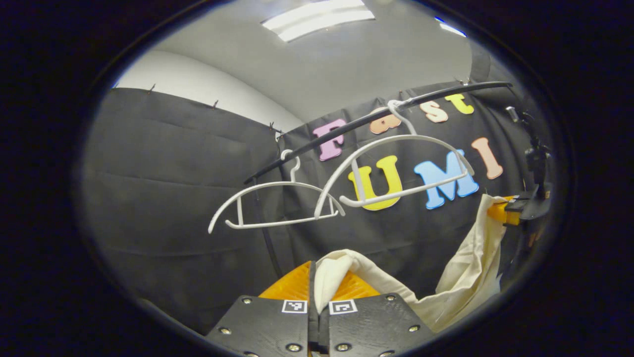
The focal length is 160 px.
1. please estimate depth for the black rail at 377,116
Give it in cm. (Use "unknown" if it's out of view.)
approximately 32.5cm
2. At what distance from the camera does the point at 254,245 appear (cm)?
approximately 81.6cm
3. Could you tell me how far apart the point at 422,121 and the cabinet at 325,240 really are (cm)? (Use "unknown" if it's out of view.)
unknown
